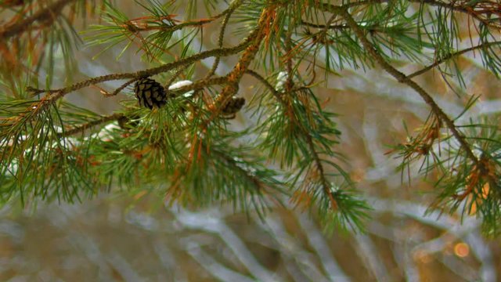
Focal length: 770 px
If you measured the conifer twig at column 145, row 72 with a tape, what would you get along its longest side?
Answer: The estimate for the length of the conifer twig at column 145, row 72 is 247 millimetres.
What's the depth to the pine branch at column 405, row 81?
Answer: The pine branch at column 405, row 81 has a depth from the camera of 926 millimetres.
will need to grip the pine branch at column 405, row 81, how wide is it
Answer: The physical width of the pine branch at column 405, row 81 comes out to 9 millimetres.
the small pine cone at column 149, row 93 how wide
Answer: Edge to edge, the small pine cone at column 149, row 93 spans 31 millimetres.
